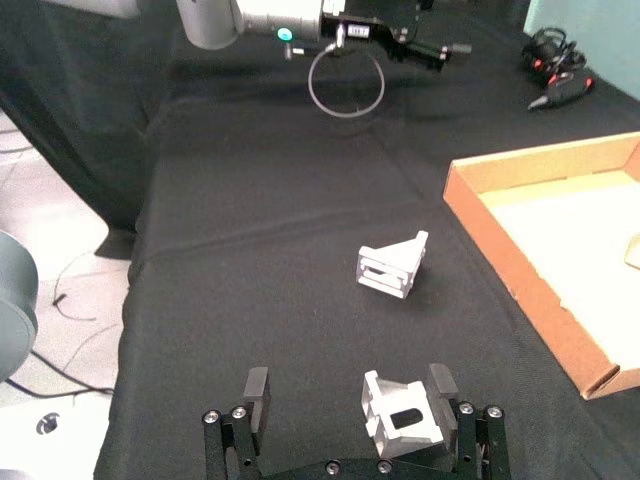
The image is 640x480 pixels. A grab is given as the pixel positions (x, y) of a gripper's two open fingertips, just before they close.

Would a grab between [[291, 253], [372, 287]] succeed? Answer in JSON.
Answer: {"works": false, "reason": "finger_hits_object"}

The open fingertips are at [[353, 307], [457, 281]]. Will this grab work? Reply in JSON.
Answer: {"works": false, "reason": "slips"}

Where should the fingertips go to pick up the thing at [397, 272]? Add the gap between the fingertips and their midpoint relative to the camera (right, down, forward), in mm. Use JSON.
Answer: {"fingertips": [[347, 260], [432, 276]], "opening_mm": 64, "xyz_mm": [53, 21, 298]}

